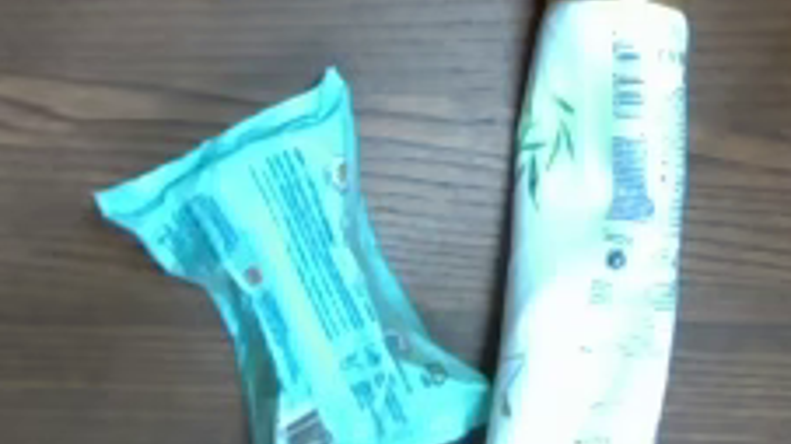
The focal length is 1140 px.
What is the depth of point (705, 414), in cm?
41.0
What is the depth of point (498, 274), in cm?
39.9
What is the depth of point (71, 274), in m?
0.369
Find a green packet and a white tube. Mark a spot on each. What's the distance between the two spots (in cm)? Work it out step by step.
Green packet: pixel (250, 215), depth: about 35.1 cm
White tube: pixel (600, 190), depth: about 36.5 cm
Difference across the image: about 10.9 cm
Depth difference = 36.5 - 35.1 = 1.4 cm
Straight-line distance = sqrt(difference across the image^2 + depth difference^2) = sqrt(10.9^2 + 1.4^2) = 11.0 cm
